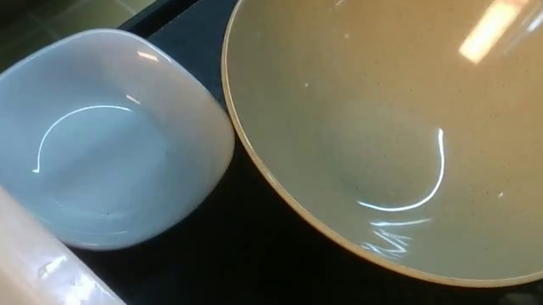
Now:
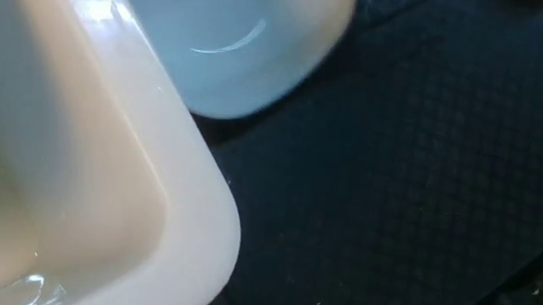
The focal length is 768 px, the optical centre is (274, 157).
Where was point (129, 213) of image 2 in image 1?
out of view
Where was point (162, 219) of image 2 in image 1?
out of view
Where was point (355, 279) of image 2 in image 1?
out of view
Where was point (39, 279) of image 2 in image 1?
out of view
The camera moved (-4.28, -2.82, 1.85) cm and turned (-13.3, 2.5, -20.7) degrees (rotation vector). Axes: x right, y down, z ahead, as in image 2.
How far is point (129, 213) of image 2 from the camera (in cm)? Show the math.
Same point in image 1: out of view, so can't triangulate
Depth by eye: about 24.4 cm
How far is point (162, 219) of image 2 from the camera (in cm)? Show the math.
Same point in image 1: out of view, so can't triangulate
Depth by eye: about 22.3 cm
